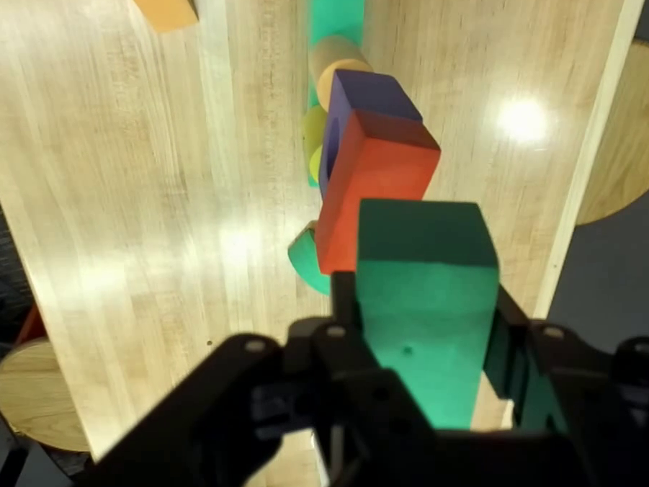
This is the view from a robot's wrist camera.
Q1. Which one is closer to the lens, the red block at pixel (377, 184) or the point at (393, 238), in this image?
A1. The point at (393, 238) sits closer.

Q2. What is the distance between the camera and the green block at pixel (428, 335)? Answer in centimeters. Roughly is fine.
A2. Roughly 15 cm.

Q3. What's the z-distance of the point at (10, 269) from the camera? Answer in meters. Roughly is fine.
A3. Somewhere near 1.62 m.

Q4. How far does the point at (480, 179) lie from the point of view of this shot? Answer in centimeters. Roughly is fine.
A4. The camera is 55 cm from the point at (480, 179).

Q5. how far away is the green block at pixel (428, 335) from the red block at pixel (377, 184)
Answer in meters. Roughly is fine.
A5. Around 0.10 m, point to point.

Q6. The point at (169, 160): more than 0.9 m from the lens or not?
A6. no

